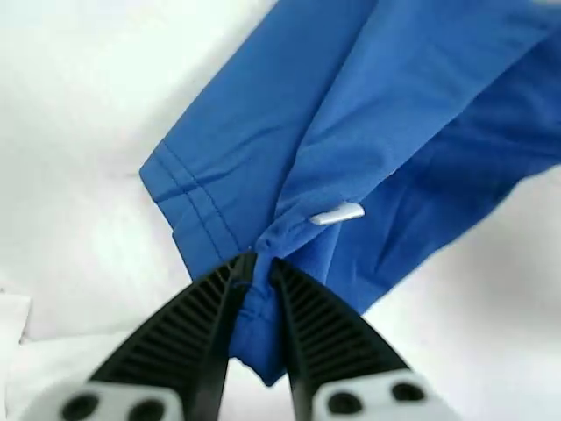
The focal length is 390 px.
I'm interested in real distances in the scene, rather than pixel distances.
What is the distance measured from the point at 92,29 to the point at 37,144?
0.073 meters

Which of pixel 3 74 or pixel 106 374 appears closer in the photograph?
pixel 106 374

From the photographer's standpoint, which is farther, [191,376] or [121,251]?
[121,251]

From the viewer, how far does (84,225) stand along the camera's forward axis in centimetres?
24.3

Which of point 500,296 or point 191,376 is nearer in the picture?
point 191,376

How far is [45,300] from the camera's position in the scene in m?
0.260

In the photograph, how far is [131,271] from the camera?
0.825 ft

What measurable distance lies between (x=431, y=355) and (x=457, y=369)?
0.020 metres

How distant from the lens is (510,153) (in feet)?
0.698

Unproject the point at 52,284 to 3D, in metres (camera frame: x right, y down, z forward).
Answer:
(-0.147, 0.047, 0.256)

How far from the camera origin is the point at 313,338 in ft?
0.305

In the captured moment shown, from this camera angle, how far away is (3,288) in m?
0.258

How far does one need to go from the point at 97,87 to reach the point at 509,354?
300 millimetres

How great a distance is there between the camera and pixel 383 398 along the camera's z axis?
73mm

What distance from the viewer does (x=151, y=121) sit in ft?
0.729

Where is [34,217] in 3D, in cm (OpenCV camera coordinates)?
(-15.0, 0.4, 24.2)

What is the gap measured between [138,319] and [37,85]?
6.01 inches
